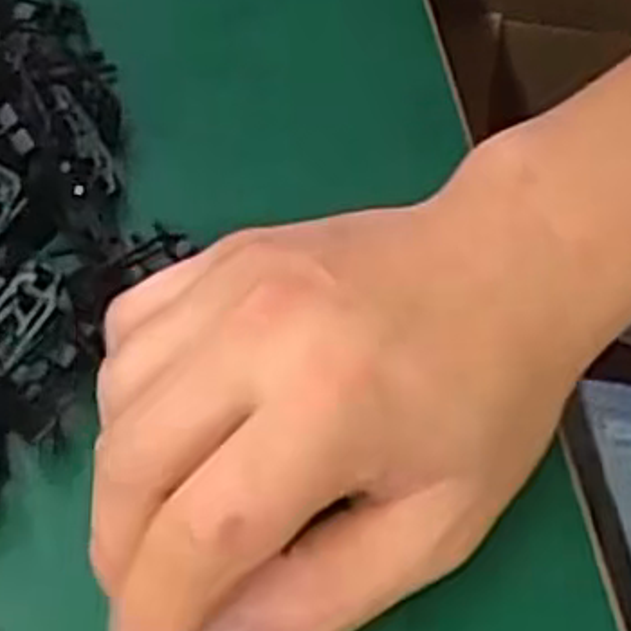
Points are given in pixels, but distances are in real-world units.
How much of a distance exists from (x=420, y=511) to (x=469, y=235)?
7.2 centimetres

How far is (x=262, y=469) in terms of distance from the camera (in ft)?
0.844

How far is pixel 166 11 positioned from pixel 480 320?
0.201m

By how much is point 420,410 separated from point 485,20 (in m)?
0.886

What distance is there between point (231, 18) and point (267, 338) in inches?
7.70

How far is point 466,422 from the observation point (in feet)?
0.922

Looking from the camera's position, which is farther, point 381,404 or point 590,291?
point 590,291

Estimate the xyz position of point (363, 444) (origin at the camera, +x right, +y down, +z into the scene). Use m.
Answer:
(0.010, 0.029, 0.264)

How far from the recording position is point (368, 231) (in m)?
0.305

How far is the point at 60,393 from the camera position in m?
0.336

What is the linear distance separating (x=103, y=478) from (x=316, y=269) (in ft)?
0.239

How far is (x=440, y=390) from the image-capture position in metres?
0.277

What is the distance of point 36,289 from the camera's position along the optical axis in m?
0.340

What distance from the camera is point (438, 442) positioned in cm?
27.5

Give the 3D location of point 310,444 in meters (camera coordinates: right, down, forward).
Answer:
(-0.001, 0.028, 0.259)

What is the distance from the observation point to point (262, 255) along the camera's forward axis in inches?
11.47

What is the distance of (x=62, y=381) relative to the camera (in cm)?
33.6

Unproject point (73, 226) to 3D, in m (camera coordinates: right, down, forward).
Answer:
(-0.078, -0.028, 0.363)

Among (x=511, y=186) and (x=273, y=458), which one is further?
(x=511, y=186)

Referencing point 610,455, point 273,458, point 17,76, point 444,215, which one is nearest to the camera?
point 273,458

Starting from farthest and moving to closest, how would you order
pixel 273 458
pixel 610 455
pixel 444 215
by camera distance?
pixel 610 455, pixel 444 215, pixel 273 458

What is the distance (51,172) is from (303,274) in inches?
4.72
